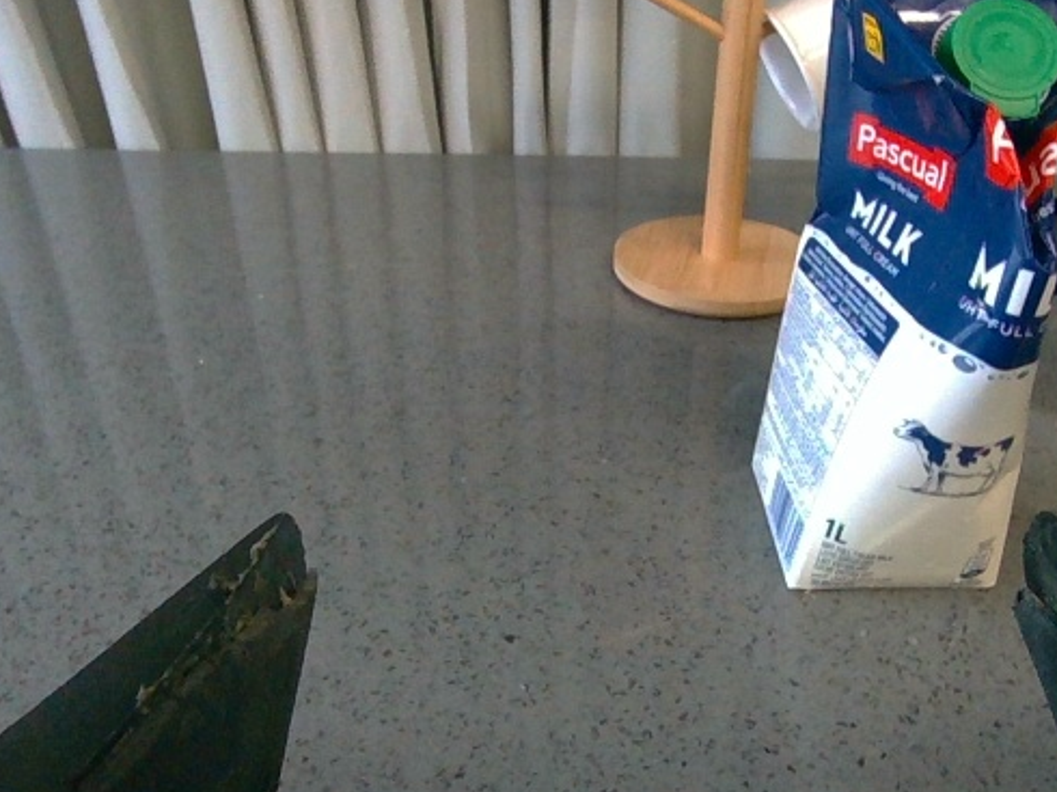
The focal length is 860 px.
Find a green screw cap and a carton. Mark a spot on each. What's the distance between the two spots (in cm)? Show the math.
Green screw cap: at (1006, 50), depth ~ 22.2 cm
Carton: at (924, 279), depth ~ 24.2 cm
Difference across the image ~ 5.9 cm
Depth difference = 24.2 - 22.2 = 2.0 cm
Straight-line distance = sqrt(difference across the image**2 + depth difference**2) = sqrt(5.9**2 + 2.0**2) = 6.2 cm
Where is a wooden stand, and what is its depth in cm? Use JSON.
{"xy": [717, 266], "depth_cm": 50.5}
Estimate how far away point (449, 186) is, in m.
0.656
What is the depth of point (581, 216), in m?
0.608
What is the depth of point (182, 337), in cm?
44.8
